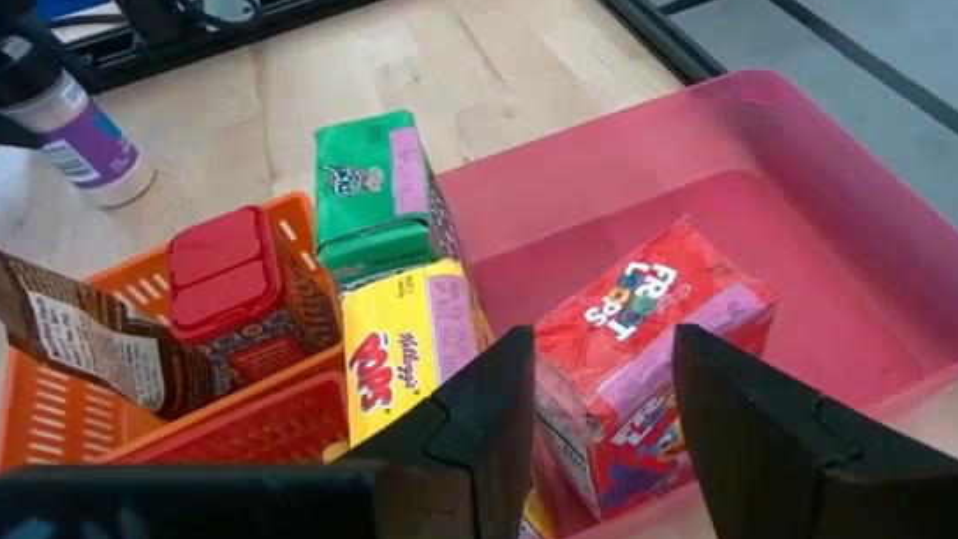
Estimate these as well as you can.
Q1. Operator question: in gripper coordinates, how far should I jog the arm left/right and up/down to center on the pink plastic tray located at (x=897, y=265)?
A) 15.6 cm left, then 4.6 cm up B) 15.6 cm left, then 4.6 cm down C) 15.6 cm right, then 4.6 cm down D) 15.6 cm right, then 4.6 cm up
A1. C)

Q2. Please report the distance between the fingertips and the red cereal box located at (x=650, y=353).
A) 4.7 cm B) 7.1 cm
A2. A)

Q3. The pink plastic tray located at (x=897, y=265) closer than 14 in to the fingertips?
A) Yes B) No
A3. A)

